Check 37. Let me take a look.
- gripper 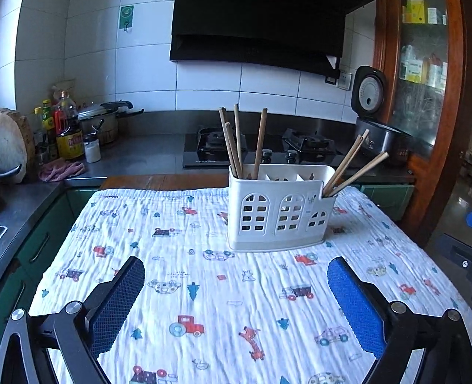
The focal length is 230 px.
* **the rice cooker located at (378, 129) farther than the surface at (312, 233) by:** 20 in
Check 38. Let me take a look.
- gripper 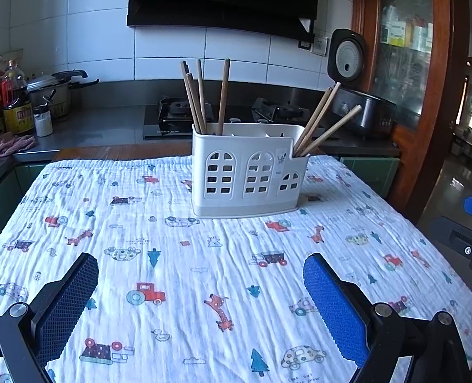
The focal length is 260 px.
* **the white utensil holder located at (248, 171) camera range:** 15 in
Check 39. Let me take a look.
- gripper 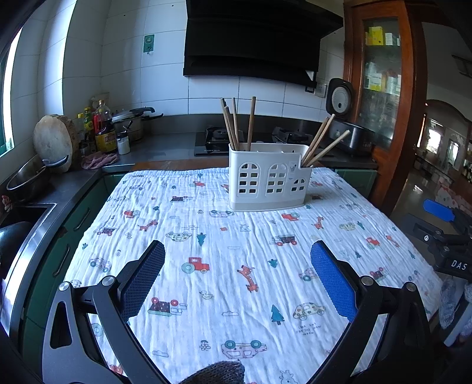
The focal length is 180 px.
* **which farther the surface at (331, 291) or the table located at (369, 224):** The table located at (369, 224)
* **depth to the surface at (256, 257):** 12 in
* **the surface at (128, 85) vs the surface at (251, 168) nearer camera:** The surface at (251, 168)
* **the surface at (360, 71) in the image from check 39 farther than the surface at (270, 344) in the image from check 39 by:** 29 in
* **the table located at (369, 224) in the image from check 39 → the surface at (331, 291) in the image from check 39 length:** 16 in
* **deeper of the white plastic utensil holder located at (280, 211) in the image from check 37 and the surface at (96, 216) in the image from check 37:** The surface at (96, 216) in the image from check 37
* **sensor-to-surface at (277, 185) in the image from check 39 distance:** 16 in
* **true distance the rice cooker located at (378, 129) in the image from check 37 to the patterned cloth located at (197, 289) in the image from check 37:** 42 in
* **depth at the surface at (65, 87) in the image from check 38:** 32 in
